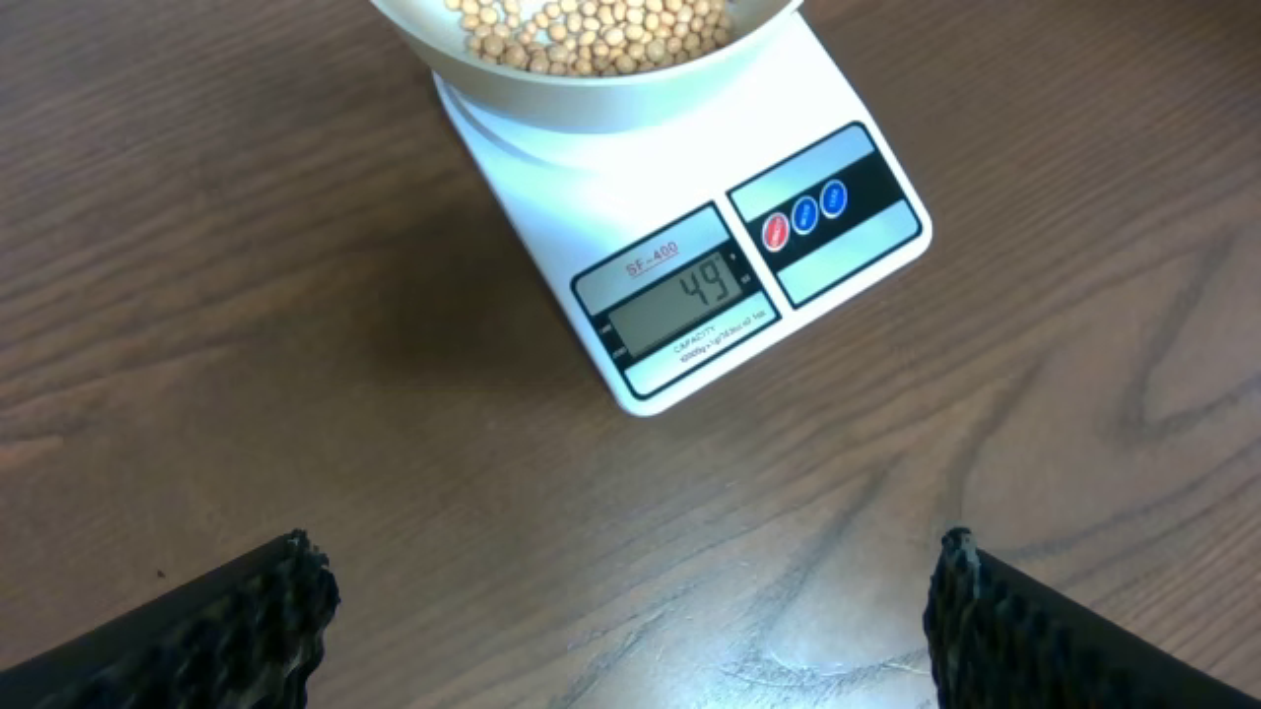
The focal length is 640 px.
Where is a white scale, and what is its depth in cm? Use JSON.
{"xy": [712, 223], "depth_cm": 25.6}
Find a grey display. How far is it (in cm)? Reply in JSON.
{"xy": [698, 292], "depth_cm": 25.4}
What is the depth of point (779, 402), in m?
0.265
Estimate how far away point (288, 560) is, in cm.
8.9
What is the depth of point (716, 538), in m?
0.254
